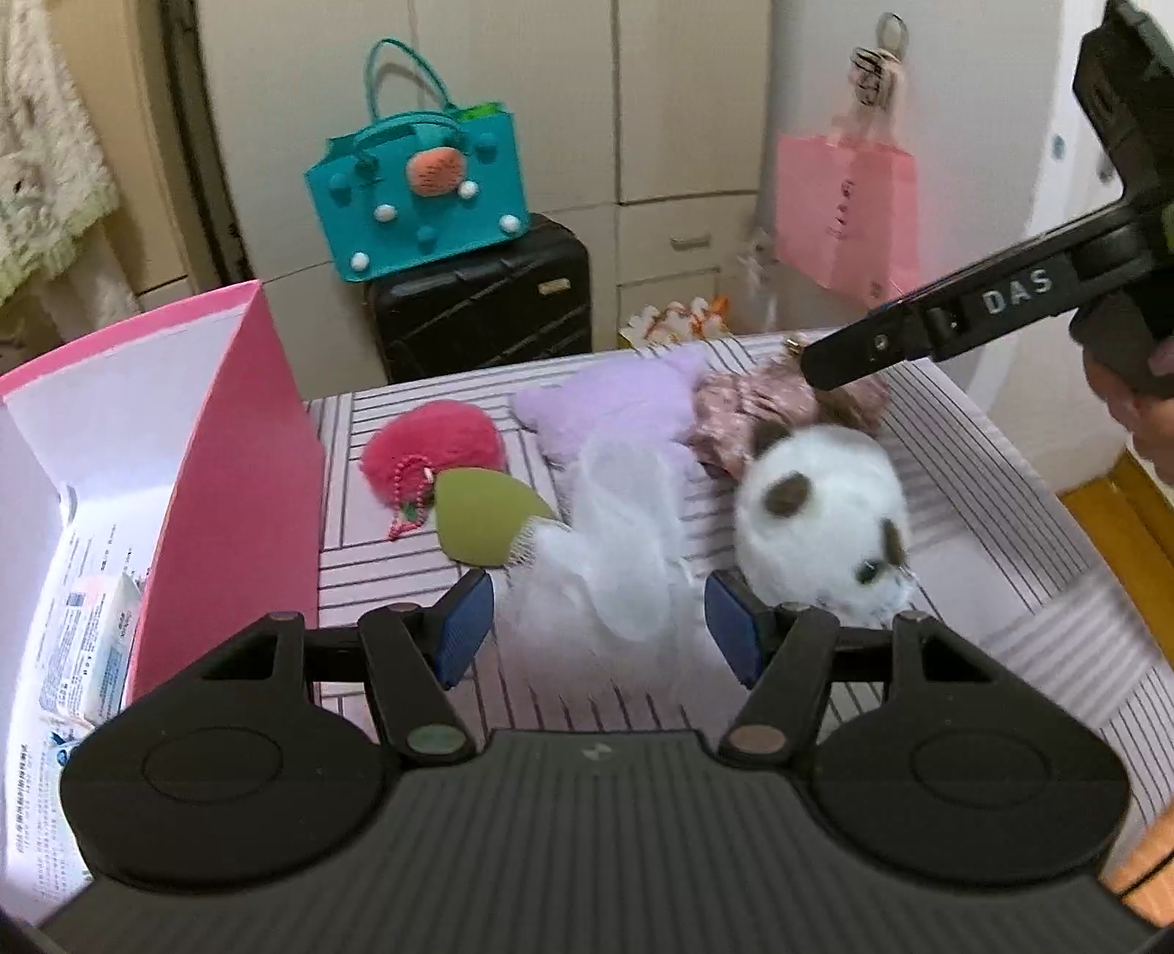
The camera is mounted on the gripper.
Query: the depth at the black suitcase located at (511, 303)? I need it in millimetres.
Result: 802 millimetres
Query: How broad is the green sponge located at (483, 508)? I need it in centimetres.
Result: 4.9 centimetres
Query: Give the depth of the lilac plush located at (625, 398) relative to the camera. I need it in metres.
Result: 0.254 metres
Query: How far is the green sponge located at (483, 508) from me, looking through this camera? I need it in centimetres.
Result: 21.1 centimetres
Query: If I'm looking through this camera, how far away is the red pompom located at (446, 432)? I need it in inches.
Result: 9.2 inches
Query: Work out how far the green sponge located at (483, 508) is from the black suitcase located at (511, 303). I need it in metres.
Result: 0.646 metres
